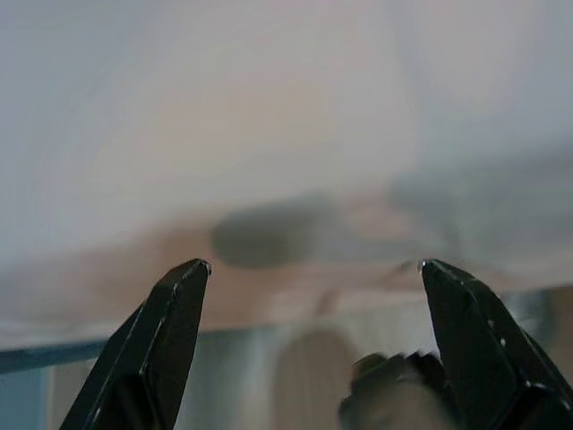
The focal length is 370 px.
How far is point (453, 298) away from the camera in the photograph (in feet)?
0.304

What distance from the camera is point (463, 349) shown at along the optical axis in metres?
0.084

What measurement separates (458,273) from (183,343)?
0.073 metres

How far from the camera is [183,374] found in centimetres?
8.4

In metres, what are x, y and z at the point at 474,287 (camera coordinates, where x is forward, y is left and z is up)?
(0.088, -0.045, -0.018)

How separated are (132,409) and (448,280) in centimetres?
8.0

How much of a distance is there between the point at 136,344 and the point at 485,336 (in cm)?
7.2

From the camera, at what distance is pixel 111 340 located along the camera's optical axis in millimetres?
75

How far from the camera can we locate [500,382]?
71mm

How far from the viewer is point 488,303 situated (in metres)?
0.082

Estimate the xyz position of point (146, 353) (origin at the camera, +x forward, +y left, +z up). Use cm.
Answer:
(7.0, 2.8, -2.7)

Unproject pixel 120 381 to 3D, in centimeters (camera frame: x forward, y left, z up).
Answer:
(6.6, 3.1, -3.0)

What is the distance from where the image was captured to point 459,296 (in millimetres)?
90

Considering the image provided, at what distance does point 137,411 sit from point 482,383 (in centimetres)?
7.1

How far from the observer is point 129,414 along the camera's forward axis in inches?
2.74

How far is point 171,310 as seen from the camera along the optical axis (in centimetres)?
8.1
